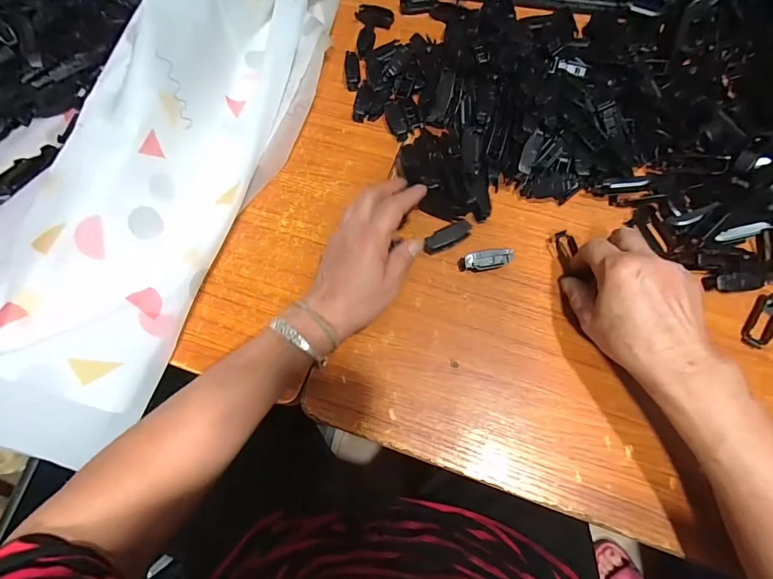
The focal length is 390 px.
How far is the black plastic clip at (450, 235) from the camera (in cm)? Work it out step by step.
Edge pixels: (423, 249), (471, 225)
Actual size ≈ 5.4 cm
Size in the image = √((471 - 423)² + (249 - 225)²) = 54 px
Depth = focal length · actual size / size in the image = 390 · 5.4 / 54 = 39.0 cm
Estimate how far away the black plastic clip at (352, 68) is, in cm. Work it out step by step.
Edge pixels: (350, 51), (353, 91)
Actual size ≈ 4.9 cm
Size in the image = √((353 - 350)² + (91 - 51)²) = 40 px
Depth = focal length · actual size / size in the image = 390 · 4.9 / 40 = 47.8 cm
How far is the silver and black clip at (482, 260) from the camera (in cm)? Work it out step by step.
Edge pixels: (458, 265), (513, 255)
Actual size ≈ 5.4 cm
Size in the image = √((513 - 458)² + (265 - 255)²) = 56 px
Depth = focal length · actual size / size in the image = 390 · 5.4 / 56 = 37.6 cm
